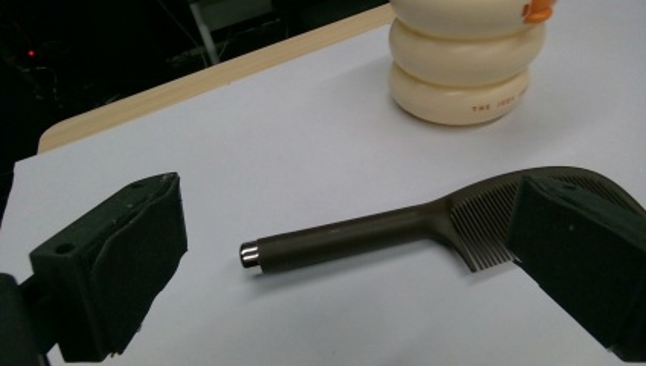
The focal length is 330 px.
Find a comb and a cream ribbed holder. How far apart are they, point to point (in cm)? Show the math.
Comb: at (463, 220), depth ≈ 18.0 cm
Cream ribbed holder: at (465, 41), depth ≈ 19.9 cm
Offset across the image ≈ 10.6 cm
Depth offset = 19.9 − 18.0 = 1.9 cm
Distance = √(offset across the image² + depth offset²) = √(10.6² + 1.9²) = 10.8 cm
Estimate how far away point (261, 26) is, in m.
1.972
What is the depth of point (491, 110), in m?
0.227
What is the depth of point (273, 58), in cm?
40.8
